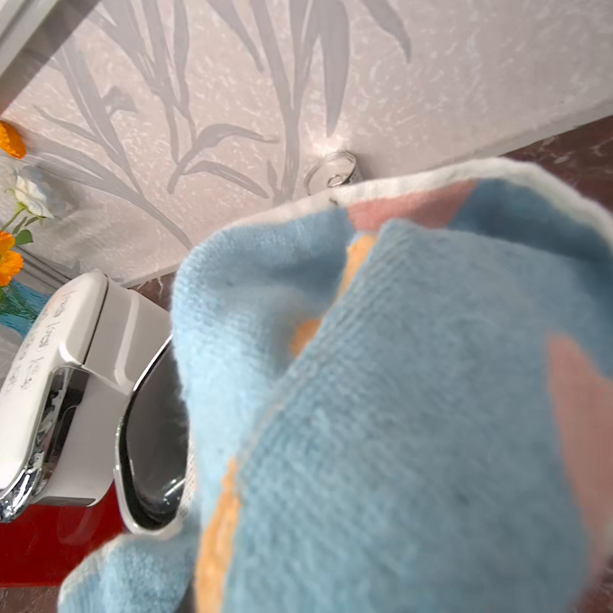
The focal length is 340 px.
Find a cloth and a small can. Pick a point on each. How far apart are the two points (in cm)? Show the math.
Cloth: at (431, 337), depth: about 5.6 cm
Small can: at (336, 169), depth: about 46.4 cm
Difference in the image plane: about 19.5 cm
Depth difference = 46.4 - 5.6 = 40.8 cm
Total distance = sqrt(difference in the image plane^2 + depth difference^2) = sqrt(19.5^2 + 40.8^2) = 45.2 cm
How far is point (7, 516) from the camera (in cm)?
24.1
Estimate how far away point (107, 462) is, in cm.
29.3
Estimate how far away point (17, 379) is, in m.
0.292
